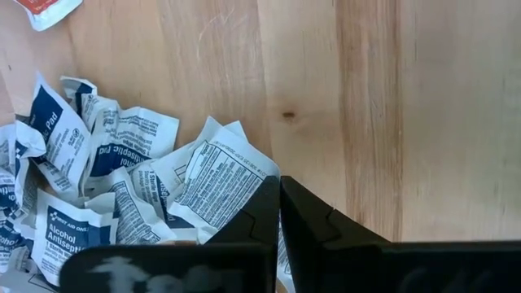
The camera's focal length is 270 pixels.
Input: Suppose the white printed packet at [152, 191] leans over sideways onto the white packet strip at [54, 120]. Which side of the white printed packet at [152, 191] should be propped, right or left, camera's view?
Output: left
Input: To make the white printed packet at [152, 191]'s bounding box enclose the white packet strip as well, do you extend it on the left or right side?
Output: left
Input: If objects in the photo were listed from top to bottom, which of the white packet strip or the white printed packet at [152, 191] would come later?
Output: the white printed packet
